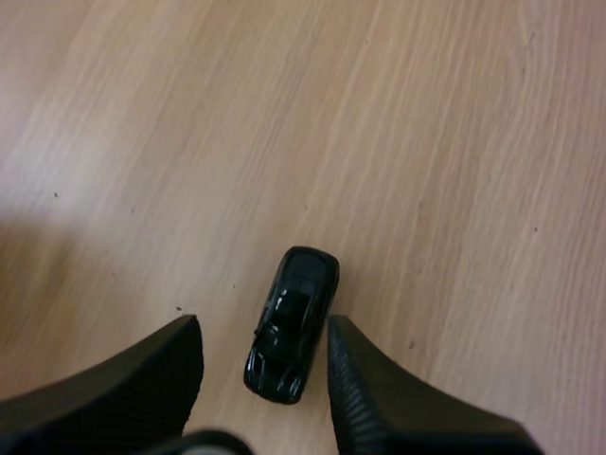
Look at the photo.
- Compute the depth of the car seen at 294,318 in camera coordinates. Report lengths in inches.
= 6.0
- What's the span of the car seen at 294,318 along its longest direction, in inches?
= 2.6
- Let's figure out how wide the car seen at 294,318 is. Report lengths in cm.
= 2.6
